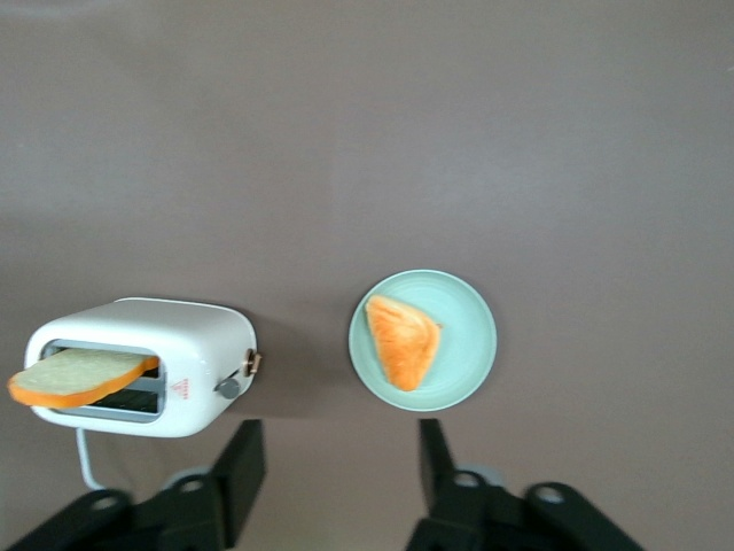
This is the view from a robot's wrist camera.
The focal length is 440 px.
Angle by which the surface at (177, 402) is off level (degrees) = 2
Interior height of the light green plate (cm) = 1.3
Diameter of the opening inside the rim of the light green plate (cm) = 18.9
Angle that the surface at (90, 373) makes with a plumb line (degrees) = 8
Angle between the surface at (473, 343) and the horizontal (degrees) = 11
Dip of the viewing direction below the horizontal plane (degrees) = 83
